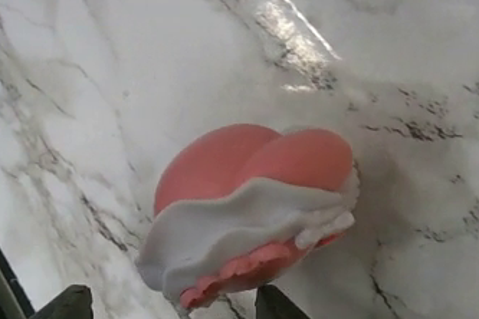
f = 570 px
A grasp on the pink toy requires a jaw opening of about 1.9 inches.
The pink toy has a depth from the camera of 4.5 inches.
